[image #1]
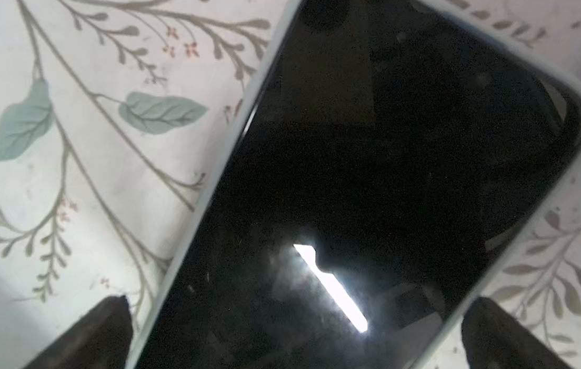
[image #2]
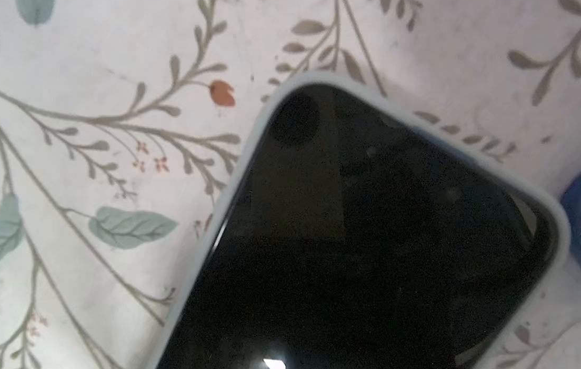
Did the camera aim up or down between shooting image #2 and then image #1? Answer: down
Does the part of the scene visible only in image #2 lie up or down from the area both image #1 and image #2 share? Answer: up
